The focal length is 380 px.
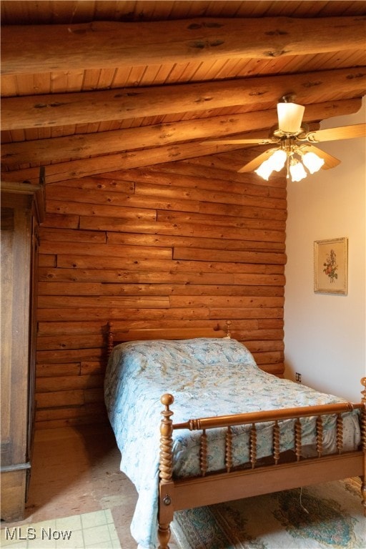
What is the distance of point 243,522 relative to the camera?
255cm

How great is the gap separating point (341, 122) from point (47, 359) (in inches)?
168

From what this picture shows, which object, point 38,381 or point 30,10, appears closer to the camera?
point 30,10

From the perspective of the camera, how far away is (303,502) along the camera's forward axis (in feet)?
9.17

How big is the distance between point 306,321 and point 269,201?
170 cm

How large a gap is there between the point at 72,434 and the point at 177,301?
187 centimetres

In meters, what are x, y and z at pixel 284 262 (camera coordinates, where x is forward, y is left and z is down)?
(5.33, -1.42, -0.17)

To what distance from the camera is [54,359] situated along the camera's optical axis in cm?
414

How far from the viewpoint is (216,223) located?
492 centimetres

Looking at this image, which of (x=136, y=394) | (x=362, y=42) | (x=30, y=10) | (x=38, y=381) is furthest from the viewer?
(x=38, y=381)

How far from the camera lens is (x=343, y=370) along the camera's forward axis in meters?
4.29

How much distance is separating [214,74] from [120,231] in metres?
2.17

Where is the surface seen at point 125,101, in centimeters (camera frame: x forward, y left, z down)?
(257, 39, -117)

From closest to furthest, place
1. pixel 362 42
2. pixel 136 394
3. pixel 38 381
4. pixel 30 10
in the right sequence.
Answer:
pixel 30 10 → pixel 362 42 → pixel 136 394 → pixel 38 381

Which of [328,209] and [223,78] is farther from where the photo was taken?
[328,209]

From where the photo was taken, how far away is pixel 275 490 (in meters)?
2.42

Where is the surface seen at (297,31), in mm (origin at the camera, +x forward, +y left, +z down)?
(2256, -681, -1440)

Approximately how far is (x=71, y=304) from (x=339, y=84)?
3360mm

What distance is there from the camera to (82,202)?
427 centimetres

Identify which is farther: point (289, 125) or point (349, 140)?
point (349, 140)

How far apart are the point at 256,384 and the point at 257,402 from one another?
1.95 feet

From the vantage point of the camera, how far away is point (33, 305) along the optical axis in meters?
3.15

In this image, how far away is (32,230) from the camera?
267 centimetres
